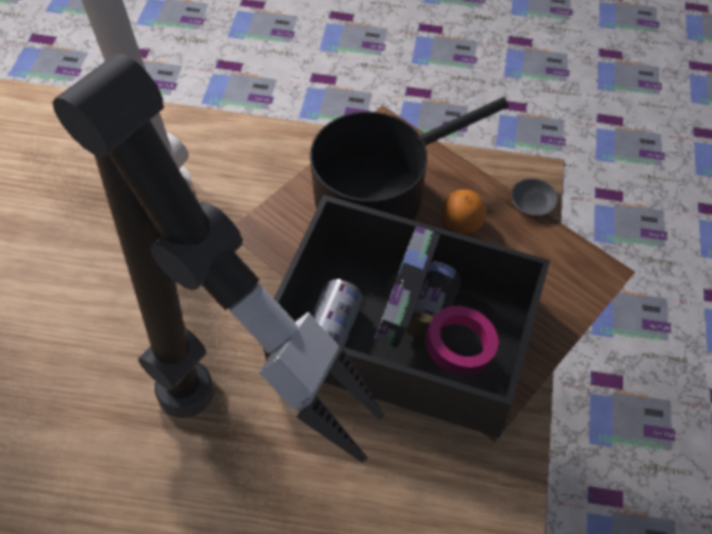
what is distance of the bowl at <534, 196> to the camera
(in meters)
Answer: 1.56m.
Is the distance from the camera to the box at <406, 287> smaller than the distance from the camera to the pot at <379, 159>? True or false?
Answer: True.
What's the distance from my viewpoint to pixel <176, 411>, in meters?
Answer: 1.31m.
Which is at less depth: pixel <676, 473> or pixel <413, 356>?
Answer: Pixel <413, 356>.
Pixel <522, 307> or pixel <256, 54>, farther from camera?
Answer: Pixel <256, 54>.
